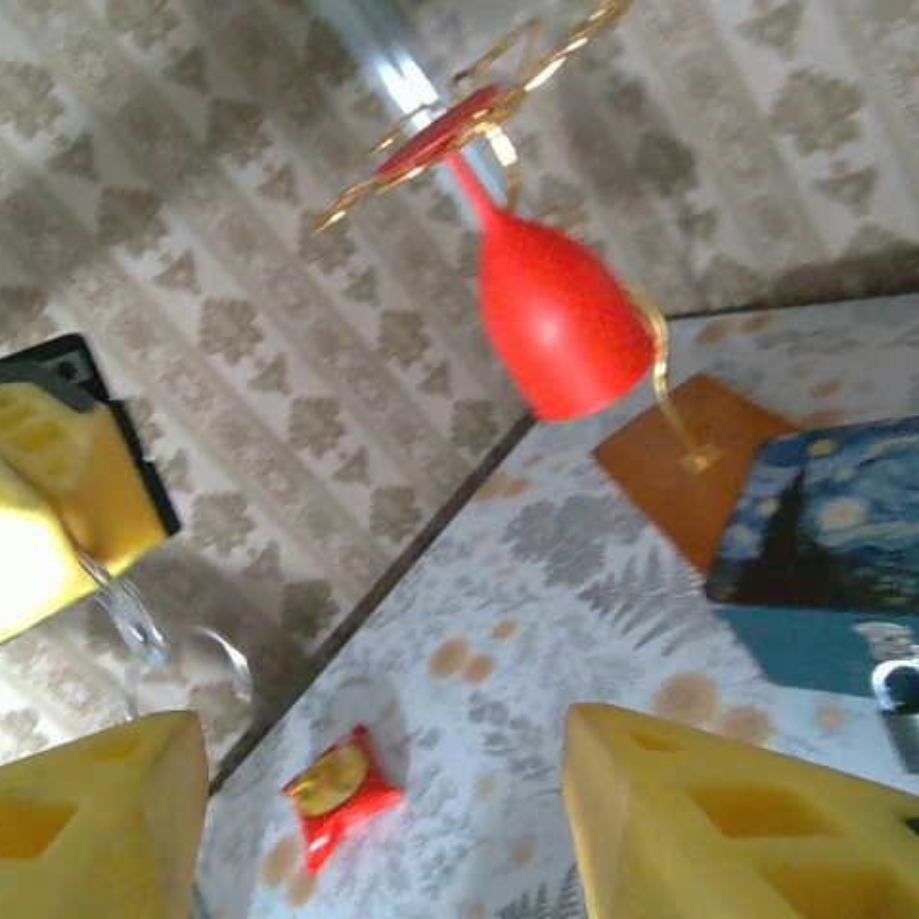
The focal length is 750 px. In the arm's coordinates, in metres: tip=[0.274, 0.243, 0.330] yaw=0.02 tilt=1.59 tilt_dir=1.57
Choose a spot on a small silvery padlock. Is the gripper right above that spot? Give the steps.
Small silvery padlock: pixel (916, 715)
Spot straight below the gripper: below the image
Offset right in the image ≈ 0.089 m
Offset up in the image ≈ 0.181 m
Image right, in the arm's axes = (cos(yaw), sin(yaw)) = (cos(0.02), sin(0.02)) = (1.000, 0.020)
Image up, in the arm's axes = (-sin(yaw), cos(yaw)) = (-0.020, 1.000)
Move = offset right * image right + offset up * image up = 0.089 * (1.000, 0.020) + 0.181 * (-0.020, 1.000) = (0.085, 0.183) m
Target = tip + move = (0.274, 0.243) + (0.085, 0.183) = (0.359, 0.426) m
Distance to move = sqrt(0.085^2 + 0.183^2) = 0.202 m
Lined up (within 0.02 m)? 0.202 >= 0.02, so no
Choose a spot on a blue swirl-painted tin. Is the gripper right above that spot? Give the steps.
Blue swirl-painted tin: pixel (868, 527)
Spot straight below the gripper: below the image
Offset right in the image ≈ 0.126 m
Offset up in the image ≈ 0.243 m
Image right, in the arm's axes = (cos(yaw), sin(yaw)) = (cos(0.02), sin(0.02)) = (1.000, 0.020)
Image up, in the arm's axes = (-sin(yaw), cos(yaw)) = (-0.020, 1.000)
Move = offset right * image right + offset up * image up = 0.126 * (1.000, 0.020) + 0.243 * (-0.020, 1.000) = (0.121, 0.246) m
Target = tip + move = (0.274, 0.243) + (0.121, 0.246) = (0.395, 0.489) m
Distance to move = sqrt(0.121^2 + 0.246^2) = 0.274 m
Lined up (within 0.02 m)? 0.274 >= 0.02, so no
